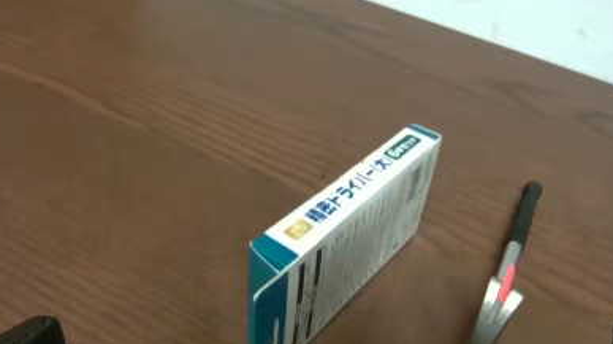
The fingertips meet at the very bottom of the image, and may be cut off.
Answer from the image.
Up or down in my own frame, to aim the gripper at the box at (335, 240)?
Down
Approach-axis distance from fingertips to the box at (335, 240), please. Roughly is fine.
12 cm
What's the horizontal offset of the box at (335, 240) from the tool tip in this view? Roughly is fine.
Left 1 cm
